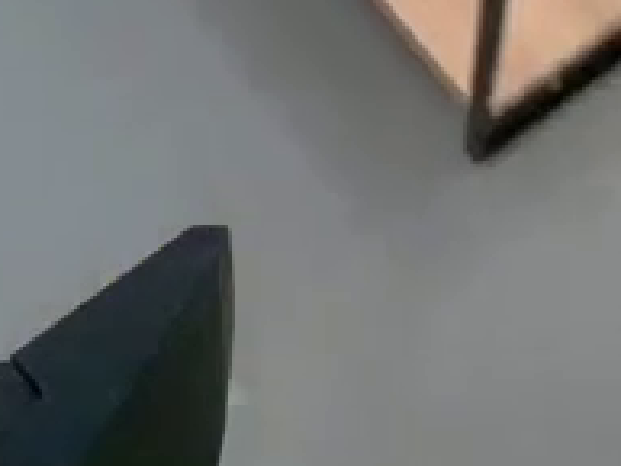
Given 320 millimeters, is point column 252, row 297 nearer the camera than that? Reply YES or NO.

NO

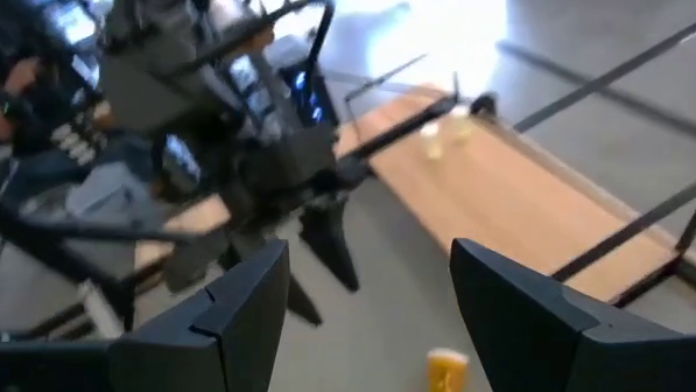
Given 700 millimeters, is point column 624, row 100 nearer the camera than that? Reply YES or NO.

NO

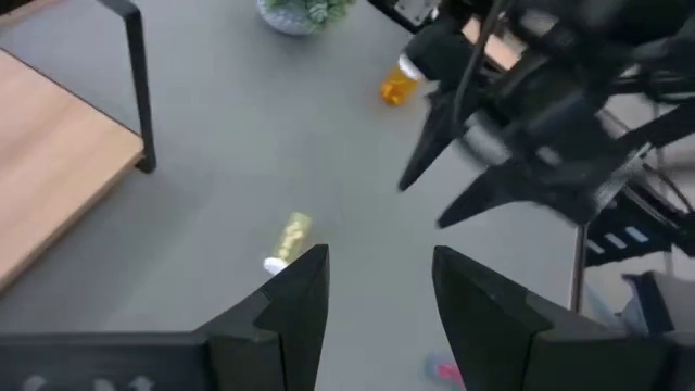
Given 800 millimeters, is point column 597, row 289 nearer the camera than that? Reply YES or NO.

NO

